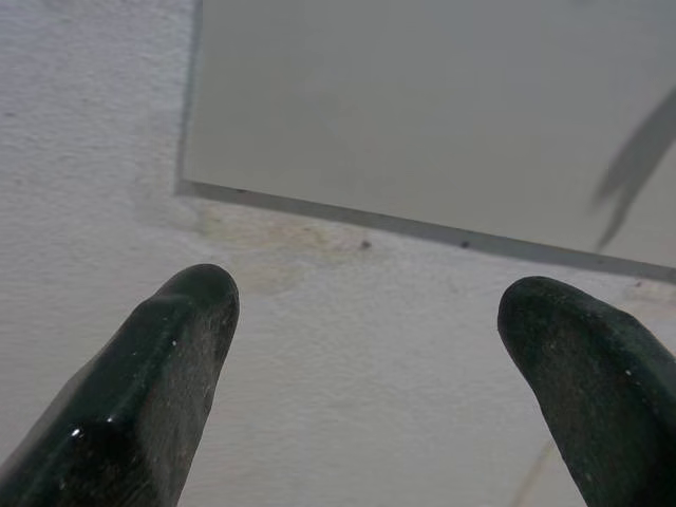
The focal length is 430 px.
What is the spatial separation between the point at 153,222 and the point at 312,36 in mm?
109

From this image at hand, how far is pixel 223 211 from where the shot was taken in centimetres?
20.2

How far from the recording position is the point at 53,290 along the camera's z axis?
211mm

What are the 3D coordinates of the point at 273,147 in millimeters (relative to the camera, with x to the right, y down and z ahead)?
(-31, -47, 189)

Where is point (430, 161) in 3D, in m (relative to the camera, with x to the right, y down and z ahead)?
(0.040, -0.043, 0.199)

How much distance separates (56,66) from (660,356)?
0.211m

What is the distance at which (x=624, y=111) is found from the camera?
198 millimetres

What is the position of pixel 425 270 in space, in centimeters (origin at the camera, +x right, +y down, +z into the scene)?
(4.3, 1.0, 23.0)

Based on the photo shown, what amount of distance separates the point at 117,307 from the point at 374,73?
0.170m

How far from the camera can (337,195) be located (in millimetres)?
203

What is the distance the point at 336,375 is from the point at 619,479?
0.665 feet

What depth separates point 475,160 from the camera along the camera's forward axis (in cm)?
20.1

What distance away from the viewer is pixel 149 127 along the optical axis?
0.593ft

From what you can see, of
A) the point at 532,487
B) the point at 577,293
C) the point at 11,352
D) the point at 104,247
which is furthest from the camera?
the point at 532,487

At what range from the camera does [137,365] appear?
2.41 inches

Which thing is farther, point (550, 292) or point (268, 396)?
point (268, 396)

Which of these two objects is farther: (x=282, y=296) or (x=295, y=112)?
(x=282, y=296)

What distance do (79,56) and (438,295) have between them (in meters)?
0.199

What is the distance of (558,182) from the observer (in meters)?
0.212

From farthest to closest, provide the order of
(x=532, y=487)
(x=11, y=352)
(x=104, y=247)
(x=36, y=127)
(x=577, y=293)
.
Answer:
(x=532, y=487), (x=11, y=352), (x=104, y=247), (x=36, y=127), (x=577, y=293)

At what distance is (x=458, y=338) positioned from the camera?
25.6cm

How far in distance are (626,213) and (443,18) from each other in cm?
14.2

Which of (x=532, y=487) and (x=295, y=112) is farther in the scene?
(x=532, y=487)
